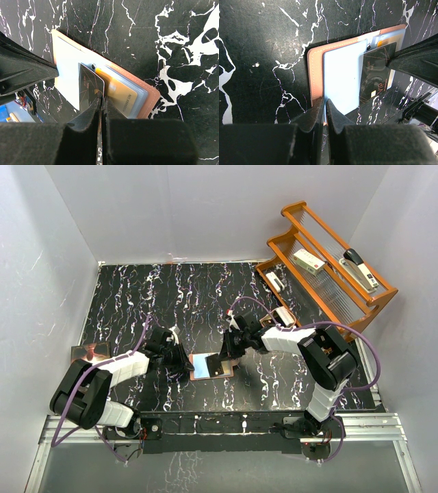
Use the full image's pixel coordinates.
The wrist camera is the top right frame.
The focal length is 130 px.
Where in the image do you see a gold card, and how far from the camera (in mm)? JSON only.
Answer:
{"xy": [385, 43], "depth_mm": 168}

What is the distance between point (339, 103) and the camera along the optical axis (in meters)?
0.165

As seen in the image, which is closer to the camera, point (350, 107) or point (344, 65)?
point (344, 65)

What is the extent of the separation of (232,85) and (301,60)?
5.5 centimetres

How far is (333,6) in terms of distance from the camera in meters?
0.111

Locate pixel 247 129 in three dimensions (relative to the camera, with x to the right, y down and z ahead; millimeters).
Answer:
(-20, 11, 33)

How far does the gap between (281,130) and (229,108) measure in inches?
3.45

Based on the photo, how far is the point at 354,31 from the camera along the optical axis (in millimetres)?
137

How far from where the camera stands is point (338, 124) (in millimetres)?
77

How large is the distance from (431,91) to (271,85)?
612 millimetres

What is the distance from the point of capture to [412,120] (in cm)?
47.5

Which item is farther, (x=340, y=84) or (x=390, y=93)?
(x=390, y=93)

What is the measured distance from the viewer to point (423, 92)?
0.453 m

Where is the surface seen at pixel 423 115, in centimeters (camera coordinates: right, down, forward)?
(31.7, 10.4, 42.8)

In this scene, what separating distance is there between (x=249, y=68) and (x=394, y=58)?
159 millimetres

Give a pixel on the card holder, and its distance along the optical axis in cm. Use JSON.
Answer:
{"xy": [314, 75], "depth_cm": 12.7}

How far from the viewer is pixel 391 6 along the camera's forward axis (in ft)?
0.510

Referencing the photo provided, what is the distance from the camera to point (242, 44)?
0.278ft

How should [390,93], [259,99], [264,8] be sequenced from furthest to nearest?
1. [390,93]
2. [259,99]
3. [264,8]

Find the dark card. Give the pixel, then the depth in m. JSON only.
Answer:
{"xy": [374, 77], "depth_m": 0.181}
